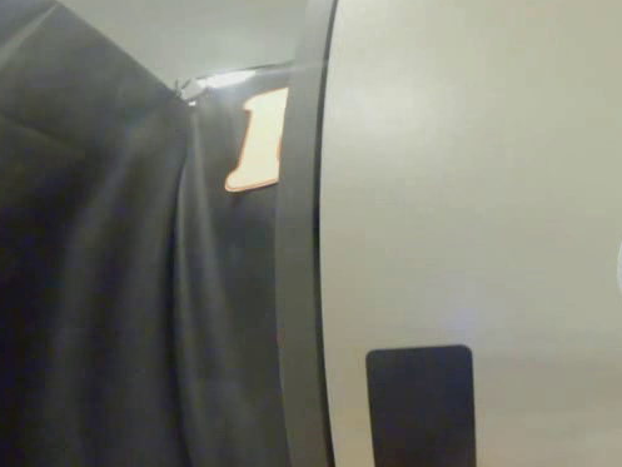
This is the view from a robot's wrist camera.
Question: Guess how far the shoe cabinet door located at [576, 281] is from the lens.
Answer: Its depth is about 11.8 centimeters.

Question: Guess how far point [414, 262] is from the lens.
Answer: Its depth is about 13.8 centimeters.

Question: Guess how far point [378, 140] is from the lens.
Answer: Its depth is about 15.6 centimeters.

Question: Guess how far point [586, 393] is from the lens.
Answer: Its depth is about 10.6 centimeters.

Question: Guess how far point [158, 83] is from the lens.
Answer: Its depth is about 86.0 centimeters.

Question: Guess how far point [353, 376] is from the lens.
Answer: Its depth is about 13.2 centimeters.

